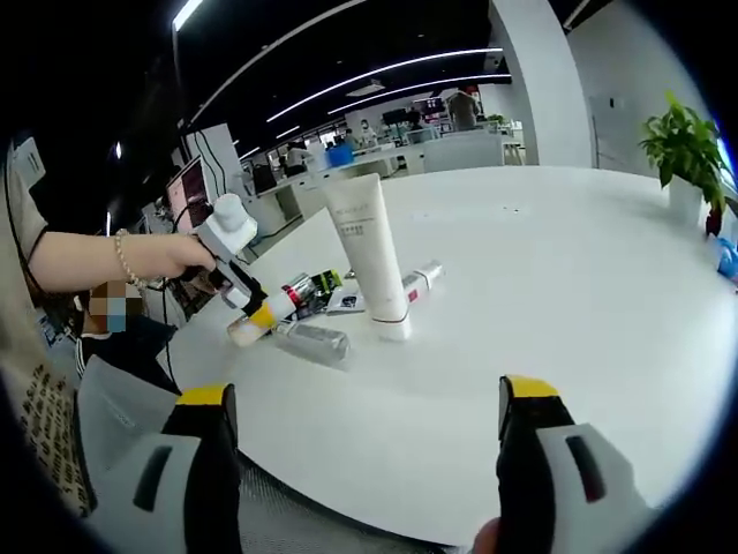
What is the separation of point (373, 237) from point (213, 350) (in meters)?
0.359

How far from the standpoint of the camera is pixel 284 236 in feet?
11.122

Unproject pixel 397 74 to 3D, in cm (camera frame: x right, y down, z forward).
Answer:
(66.3, -444.8, 396.6)

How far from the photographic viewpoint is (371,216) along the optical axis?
207 millimetres

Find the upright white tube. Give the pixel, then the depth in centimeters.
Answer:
[369,252], 22.4 centimeters

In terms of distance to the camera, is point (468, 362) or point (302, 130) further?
point (302, 130)

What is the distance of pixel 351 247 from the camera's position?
0.751ft

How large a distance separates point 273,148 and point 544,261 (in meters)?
5.882

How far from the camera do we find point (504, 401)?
79 millimetres

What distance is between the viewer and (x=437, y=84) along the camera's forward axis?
3963 millimetres

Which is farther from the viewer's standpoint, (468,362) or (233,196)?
(233,196)

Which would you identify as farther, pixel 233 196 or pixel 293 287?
pixel 293 287

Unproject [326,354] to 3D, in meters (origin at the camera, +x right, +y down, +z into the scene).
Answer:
(-0.047, 0.093, 0.272)

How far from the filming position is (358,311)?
13.64 inches

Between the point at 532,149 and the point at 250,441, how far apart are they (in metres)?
2.999

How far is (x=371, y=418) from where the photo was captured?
20.1 centimetres

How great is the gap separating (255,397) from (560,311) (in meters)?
0.391

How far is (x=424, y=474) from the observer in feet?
0.459
